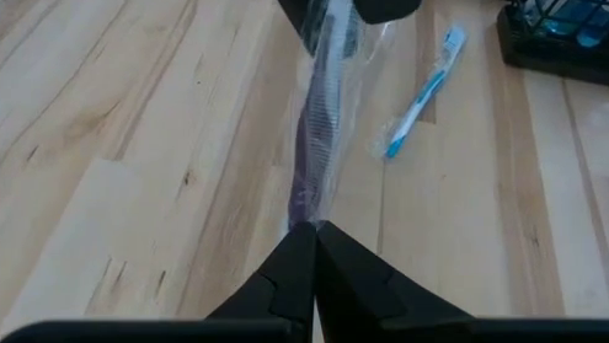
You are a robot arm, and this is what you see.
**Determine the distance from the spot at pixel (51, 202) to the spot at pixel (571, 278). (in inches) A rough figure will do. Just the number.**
15

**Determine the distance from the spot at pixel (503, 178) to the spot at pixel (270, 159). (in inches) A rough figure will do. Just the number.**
8

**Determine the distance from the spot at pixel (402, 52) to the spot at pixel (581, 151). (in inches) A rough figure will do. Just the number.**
7

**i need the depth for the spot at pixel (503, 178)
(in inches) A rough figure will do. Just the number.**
13

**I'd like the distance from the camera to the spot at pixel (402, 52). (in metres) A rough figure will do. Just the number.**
0.40

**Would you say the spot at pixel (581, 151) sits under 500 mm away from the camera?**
Yes

